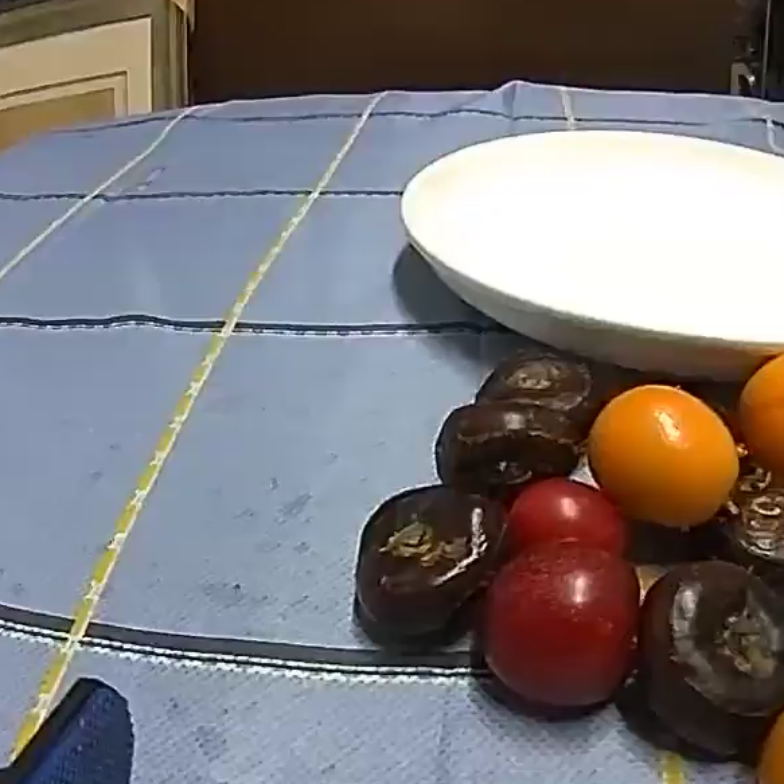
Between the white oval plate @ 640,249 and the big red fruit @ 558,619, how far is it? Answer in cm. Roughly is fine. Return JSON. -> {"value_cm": 26}
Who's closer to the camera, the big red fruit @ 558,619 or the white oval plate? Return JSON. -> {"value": "big red fruit"}
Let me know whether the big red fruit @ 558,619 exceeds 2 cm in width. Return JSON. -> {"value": true}
